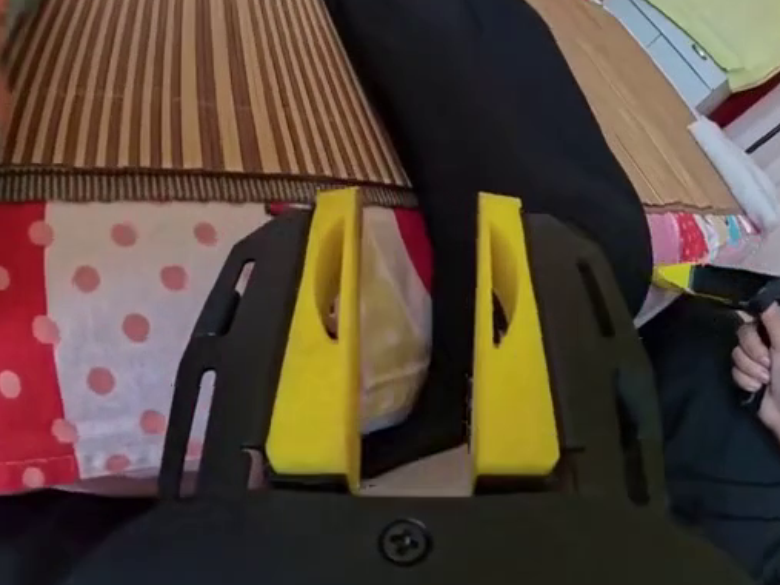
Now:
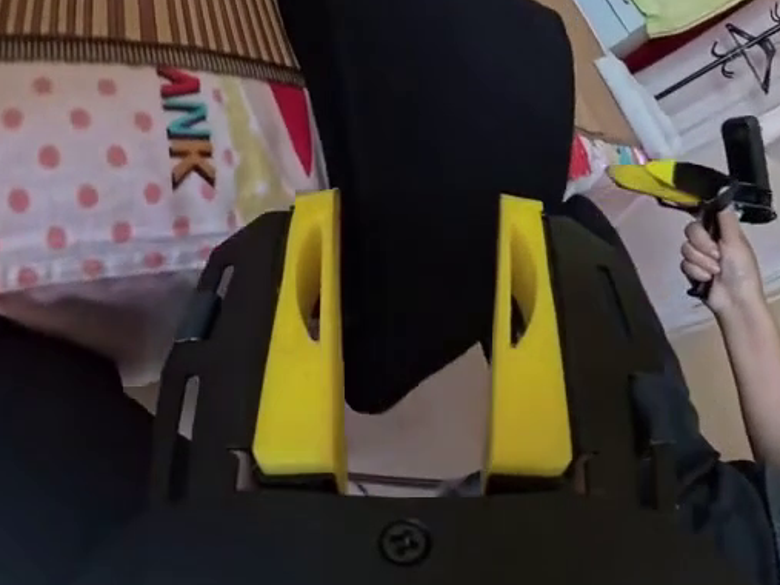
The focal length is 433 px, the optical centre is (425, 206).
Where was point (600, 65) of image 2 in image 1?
[693, 129]
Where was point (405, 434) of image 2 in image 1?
hidden
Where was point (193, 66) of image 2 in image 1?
[306, 201]
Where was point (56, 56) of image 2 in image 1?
[139, 194]
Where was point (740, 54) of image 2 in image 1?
out of view
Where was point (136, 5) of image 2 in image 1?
[231, 126]
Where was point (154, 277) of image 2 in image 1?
hidden
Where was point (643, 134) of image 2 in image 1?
[746, 200]
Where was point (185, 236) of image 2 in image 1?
hidden
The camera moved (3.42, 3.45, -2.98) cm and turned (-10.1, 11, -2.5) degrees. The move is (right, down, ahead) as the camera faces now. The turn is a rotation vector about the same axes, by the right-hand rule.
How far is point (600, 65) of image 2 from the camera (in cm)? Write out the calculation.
Match in image 1: (693, 129)
Lens distortion: too large to triangulate
Estimated depth ≈ 103.9 cm
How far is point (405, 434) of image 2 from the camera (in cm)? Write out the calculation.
Match in image 1: hidden, so can't triangulate
Estimated depth ≈ 97.5 cm
